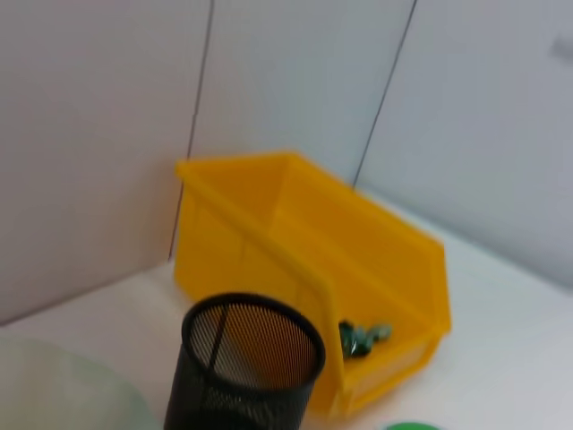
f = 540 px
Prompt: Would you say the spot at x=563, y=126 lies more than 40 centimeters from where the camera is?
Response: yes

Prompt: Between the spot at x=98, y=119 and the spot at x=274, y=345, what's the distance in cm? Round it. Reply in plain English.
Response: I get 20 centimeters.

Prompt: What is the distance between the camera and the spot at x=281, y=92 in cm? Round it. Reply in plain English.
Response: It's about 57 centimeters away.

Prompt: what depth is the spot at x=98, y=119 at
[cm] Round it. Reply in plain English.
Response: Looks like 39 centimeters.

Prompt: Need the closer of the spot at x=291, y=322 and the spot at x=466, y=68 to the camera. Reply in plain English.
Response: Should be the spot at x=291, y=322.

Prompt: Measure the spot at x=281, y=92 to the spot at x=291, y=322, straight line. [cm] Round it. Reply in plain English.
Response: Around 30 centimeters, point to point.

